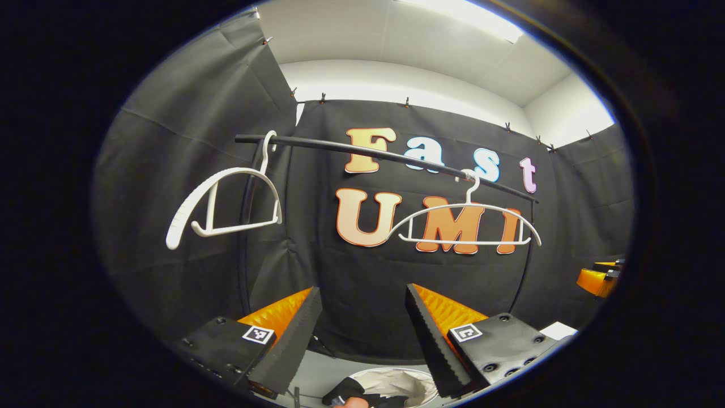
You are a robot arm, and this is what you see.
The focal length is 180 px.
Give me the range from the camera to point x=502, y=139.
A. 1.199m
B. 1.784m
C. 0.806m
C
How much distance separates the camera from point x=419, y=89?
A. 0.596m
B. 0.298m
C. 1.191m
C
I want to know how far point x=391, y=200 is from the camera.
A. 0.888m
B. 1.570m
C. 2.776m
A
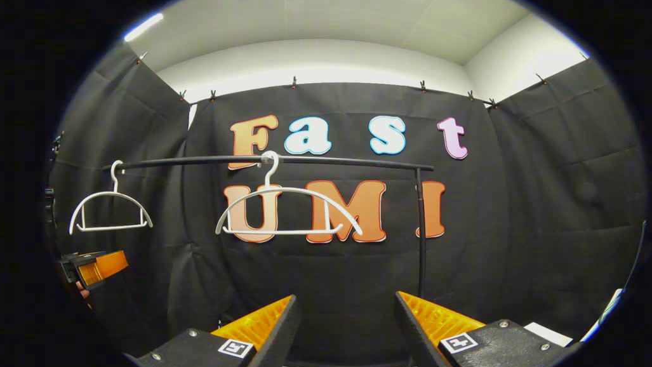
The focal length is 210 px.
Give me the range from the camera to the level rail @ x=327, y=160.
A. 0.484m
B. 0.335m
A
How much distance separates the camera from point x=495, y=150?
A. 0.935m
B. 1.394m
A
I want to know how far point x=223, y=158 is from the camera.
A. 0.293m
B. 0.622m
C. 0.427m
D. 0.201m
C
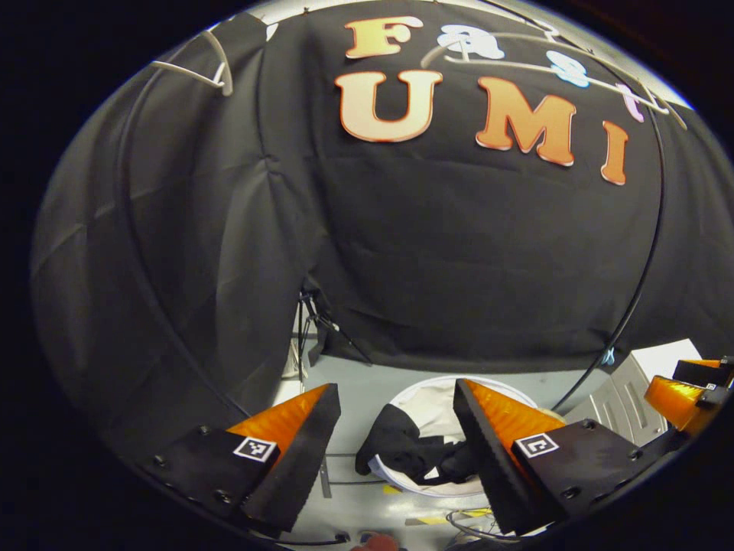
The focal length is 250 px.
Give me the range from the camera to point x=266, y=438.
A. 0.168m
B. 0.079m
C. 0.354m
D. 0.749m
B
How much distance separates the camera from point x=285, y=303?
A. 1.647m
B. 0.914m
B
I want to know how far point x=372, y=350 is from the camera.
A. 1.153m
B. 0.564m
A
